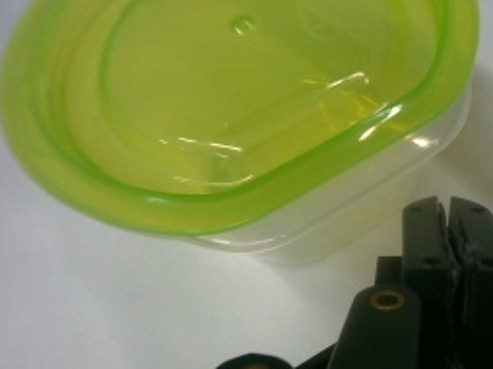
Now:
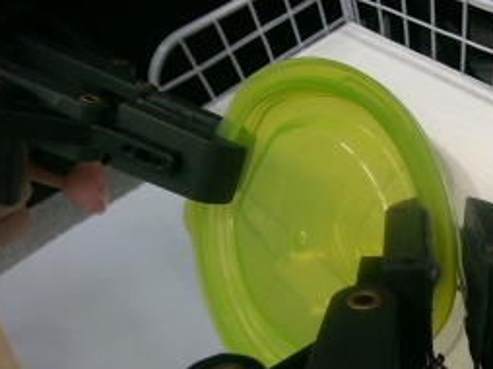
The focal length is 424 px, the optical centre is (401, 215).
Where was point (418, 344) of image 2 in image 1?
on the gripper
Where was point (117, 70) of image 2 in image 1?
moved
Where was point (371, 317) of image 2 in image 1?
on the gripper
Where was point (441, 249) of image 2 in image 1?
moved
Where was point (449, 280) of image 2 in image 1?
moved
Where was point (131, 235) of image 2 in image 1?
out of view
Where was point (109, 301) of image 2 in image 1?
out of view
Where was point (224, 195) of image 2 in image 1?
moved
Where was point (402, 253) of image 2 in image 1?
on the gripper
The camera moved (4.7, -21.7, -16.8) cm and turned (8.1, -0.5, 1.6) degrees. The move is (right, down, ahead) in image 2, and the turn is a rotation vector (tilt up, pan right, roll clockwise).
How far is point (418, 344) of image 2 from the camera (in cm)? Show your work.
Same point in image 1: it moves with the camera, so can't triangulate
Depth ≈ 7.6 cm
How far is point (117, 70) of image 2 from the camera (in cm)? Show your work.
Same point in image 1: it moved, so can't triangulate
Depth ≈ 16.1 cm
